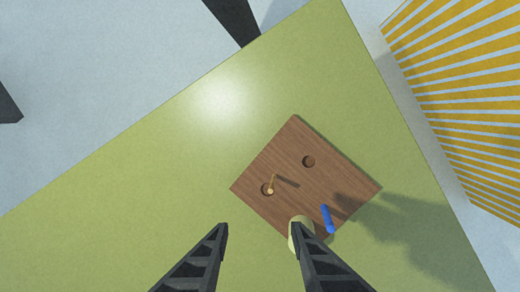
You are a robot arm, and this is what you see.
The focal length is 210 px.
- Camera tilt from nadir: 13°
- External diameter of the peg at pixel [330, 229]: 1.0 cm
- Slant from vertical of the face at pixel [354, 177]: 90°
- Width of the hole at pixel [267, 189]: 2.1 cm
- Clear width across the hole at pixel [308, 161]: 1.8 cm
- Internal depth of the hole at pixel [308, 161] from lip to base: 1.0 cm
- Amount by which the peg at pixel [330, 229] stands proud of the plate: 5.6 cm
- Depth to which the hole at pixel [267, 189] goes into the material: 0.7 cm
